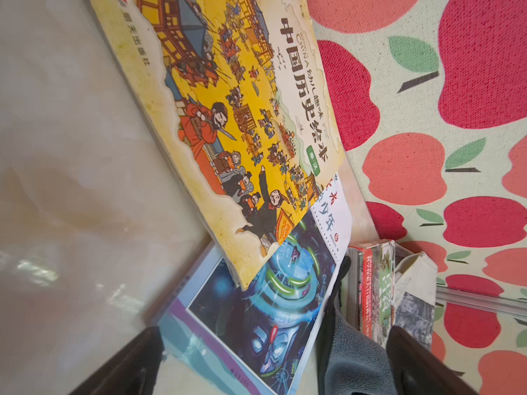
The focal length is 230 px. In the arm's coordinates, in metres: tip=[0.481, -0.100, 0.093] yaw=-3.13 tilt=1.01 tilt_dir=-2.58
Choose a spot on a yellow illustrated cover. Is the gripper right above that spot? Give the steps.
Yellow illustrated cover: at (221, 64)
Where the gripper would land: (177, 295)
Offset right in the image ≈ 0.034 m
Offset up in the image ≈ 0.143 m
Image right, in the arm's axes = (cos(yaw), sin(yaw)) = (cos(-3.13), sin(-3.13)) = (-1.000, -0.012)
Image up, in the arm's axes = (-sin(yaw), cos(yaw)) = (0.012, -1.000)
Move = offset right * image right + offset up * image up = 0.034 * (-1.000, -0.012) + 0.143 * (0.012, -1.000) = (-0.032, -0.143) m
Target = tip + move = (0.481, -0.100) + (-0.032, -0.143) = (0.449, -0.243) m
Distance to move = sqrt((-0.032)^2 + (-0.143)^2) = 0.147 m
Lined up (within 0.02 m)? 0.147 >= 0.02, so no
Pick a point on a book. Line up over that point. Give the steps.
Book: at (242, 336)
Where the gripper would land: (177, 295)
Offset right in the image ≈ 0.054 m
Offset up in the image ≈ -0.046 m
Image right, in the arm's axes = (cos(yaw), sin(yaw)) = (cos(-3.13), sin(-3.13)) = (-1.000, -0.012)
Image up, in the arm's axes = (-sin(yaw), cos(yaw)) = (0.012, -1.000)
Move = offset right * image right + offset up * image up = 0.054 * (-1.000, -0.012) + (-0.046) * (0.012, -1.000) = (-0.055, 0.045) m
Target = tip + move = (0.481, -0.100) + (-0.055, 0.045) = (0.426, -0.055) m
Distance to move = sqrt((-0.055)^2 + 0.045^2) = 0.071 m
Lined up to begin with (within 0.02 m)? 0.071 >= 0.02, so no
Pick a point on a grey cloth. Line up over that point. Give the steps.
Grey cloth: at (358, 380)
Where the gripper would land: (177, 295)
Offset right in the image ≈ 0.214 m
Offset up in the image ≈ -0.154 m
Image right, in the arm's axes = (cos(yaw), sin(yaw)) = (cos(-3.13), sin(-3.13)) = (-1.000, -0.012)
Image up, in the arm's axes = (-sin(yaw), cos(yaw)) = (0.012, -1.000)
Move = offset right * image right + offset up * image up = 0.214 * (-1.000, -0.012) + (-0.154) * (0.012, -1.000) = (-0.216, 0.151) m
Target = tip + move = (0.481, -0.100) + (-0.216, 0.151) = (0.265, 0.051) m
Distance to move = sqrt((-0.216)^2 + 0.151^2) = 0.264 m
Lined up to begin with (within 0.02 m)? 0.264 >= 0.02, so no
